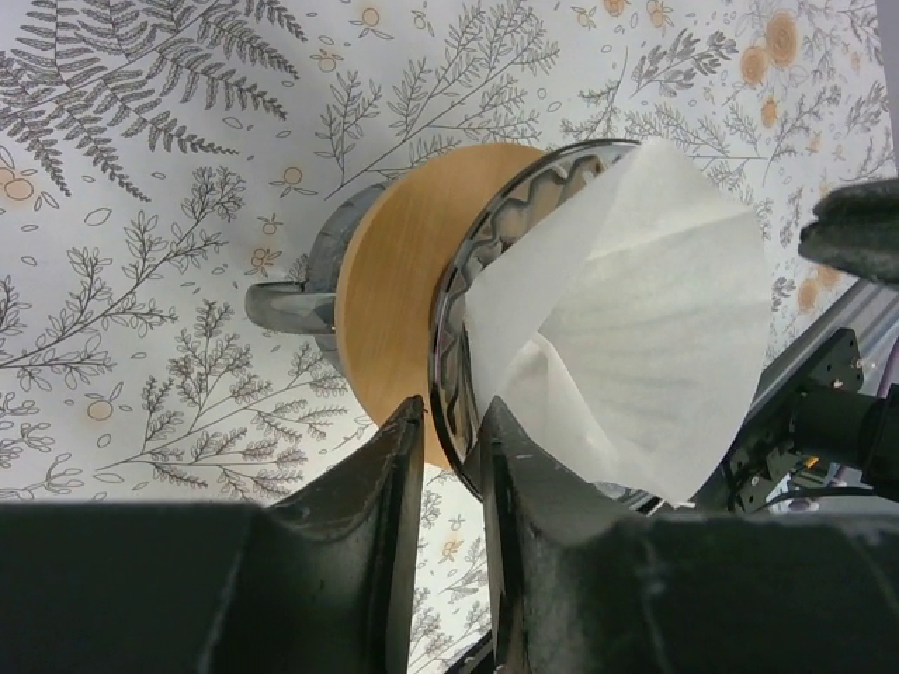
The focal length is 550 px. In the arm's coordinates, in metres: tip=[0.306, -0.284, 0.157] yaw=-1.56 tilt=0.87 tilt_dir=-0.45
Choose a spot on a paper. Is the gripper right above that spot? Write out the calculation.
Paper: pixel (615, 326)
Going straight down, the gripper lands at: (450, 411)
Offset right in the picture ≈ 0.049 m
Offset up in the picture ≈ 0.022 m
Picture right, in the arm's axes = (cos(yaw), sin(yaw)) = (cos(-1.56), sin(-1.56)) = (0.011, -1.000)
Picture up, in the arm's axes = (-sin(yaw), cos(yaw)) = (1.000, 0.011)
Move = offset right × picture right + offset up × picture up = 0.049 × (0.011, -1.000) + 0.022 × (1.000, 0.011) = (0.023, -0.049) m
Goal = tip + move = (0.306, -0.284) + (0.023, -0.049) = (0.329, -0.333) m
Distance to move = √(0.023² + (-0.049)²) = 0.054 m
Lined up (within 0.02 m)? 0.054 ≥ 0.02, so no
